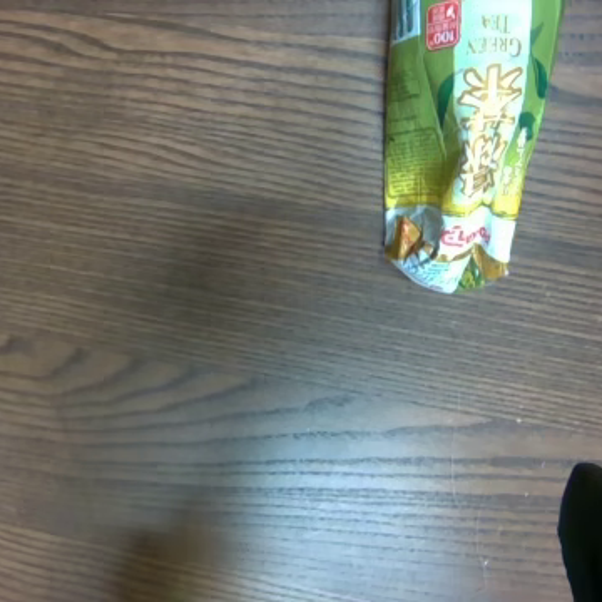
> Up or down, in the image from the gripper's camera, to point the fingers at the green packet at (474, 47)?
Go up.
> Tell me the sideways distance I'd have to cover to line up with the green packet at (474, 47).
My estimate is 2.8 inches to the right.
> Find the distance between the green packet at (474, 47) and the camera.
It's 7.3 inches away.
